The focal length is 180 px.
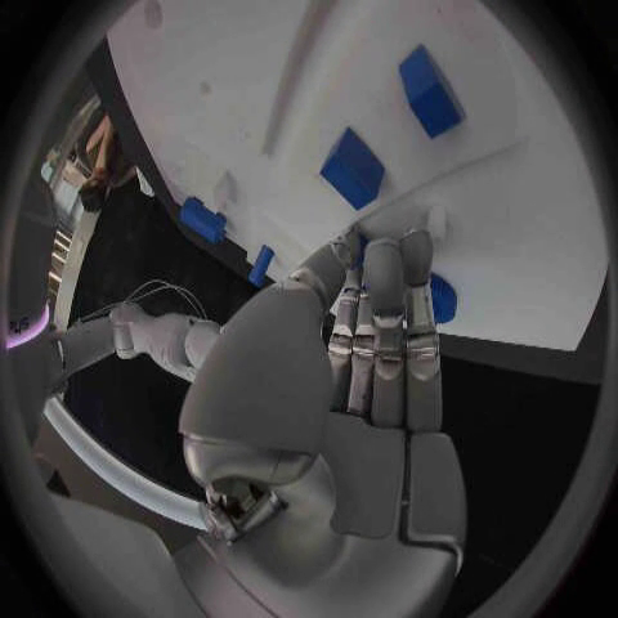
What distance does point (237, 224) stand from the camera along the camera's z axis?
0.213m

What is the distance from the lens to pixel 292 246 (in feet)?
0.593

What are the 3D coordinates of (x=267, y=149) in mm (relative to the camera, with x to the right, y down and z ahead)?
(-26, -76, 86)

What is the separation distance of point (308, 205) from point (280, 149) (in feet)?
0.127

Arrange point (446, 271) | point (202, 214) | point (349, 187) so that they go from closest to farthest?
1. point (349, 187)
2. point (446, 271)
3. point (202, 214)

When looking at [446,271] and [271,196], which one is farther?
[271,196]

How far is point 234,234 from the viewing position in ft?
0.827

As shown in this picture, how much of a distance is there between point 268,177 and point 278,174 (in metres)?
0.012

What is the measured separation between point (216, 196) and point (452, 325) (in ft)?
0.797

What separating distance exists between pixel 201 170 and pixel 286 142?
9.8 cm

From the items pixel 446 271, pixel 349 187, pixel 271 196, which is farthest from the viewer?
pixel 271 196

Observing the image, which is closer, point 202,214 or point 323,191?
point 323,191

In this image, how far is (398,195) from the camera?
6.7 centimetres

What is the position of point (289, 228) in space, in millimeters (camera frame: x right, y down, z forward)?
(-20, -62, 158)

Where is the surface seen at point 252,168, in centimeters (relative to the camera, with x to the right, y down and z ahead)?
(-4.2, -8.3, 10.7)

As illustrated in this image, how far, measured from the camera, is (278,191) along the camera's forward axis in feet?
0.388

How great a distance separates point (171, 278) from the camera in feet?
2.307

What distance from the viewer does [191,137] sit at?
94 millimetres

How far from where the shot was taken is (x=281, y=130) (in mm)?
73

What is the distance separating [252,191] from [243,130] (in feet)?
0.187

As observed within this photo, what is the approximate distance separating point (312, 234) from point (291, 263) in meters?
0.067

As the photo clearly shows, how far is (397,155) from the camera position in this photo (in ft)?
0.173

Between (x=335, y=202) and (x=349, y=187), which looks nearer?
(x=349, y=187)
